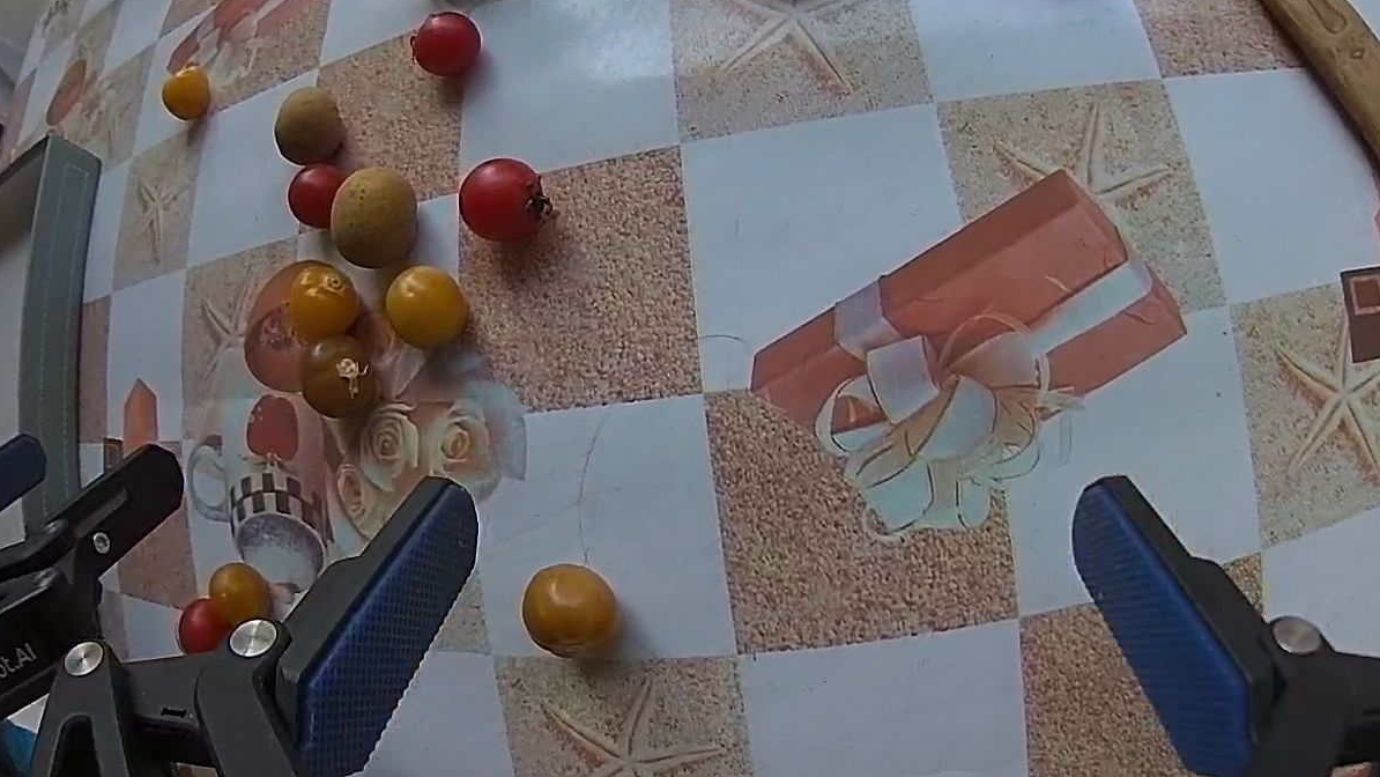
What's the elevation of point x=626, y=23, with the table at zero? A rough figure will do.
0 in.
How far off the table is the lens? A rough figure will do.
6 in.
